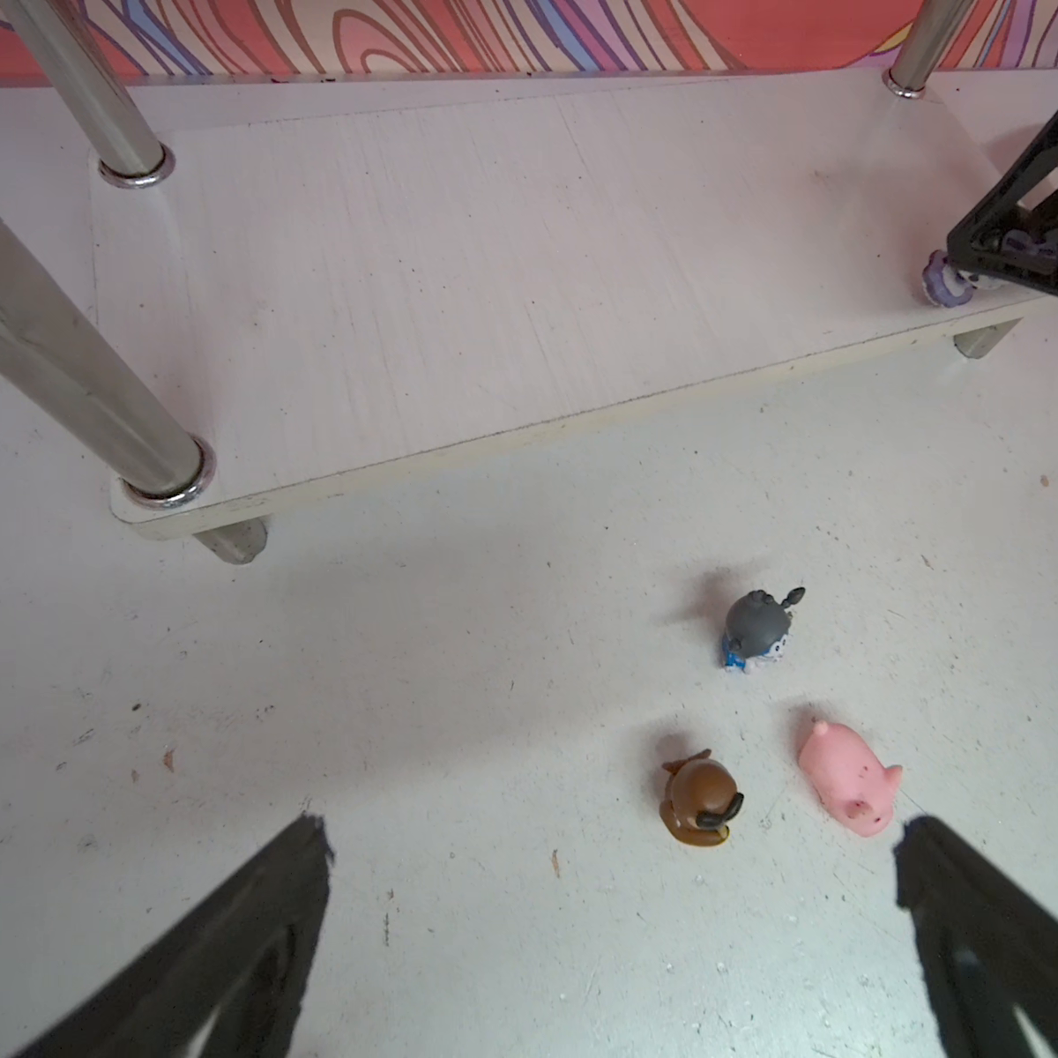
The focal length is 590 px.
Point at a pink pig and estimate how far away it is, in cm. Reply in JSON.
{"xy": [858, 787], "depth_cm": 25.7}
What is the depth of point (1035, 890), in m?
0.275
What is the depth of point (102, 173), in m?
0.270
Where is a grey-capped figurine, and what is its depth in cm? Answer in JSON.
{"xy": [758, 619], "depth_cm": 26.3}
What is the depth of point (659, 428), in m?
0.344
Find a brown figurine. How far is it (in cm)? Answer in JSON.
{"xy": [705, 799], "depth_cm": 23.0}
